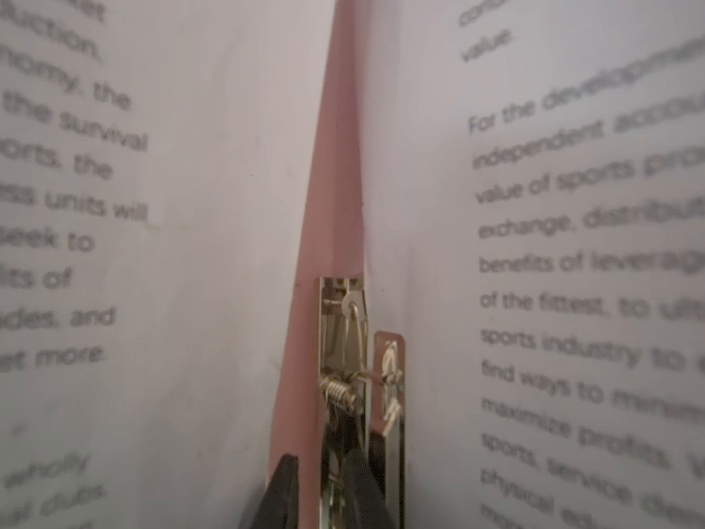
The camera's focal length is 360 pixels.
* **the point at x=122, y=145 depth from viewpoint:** 62 mm
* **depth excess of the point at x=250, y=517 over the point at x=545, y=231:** 21 mm
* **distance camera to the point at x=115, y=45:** 60 mm
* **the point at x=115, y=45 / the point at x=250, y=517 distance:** 99 mm
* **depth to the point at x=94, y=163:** 58 mm
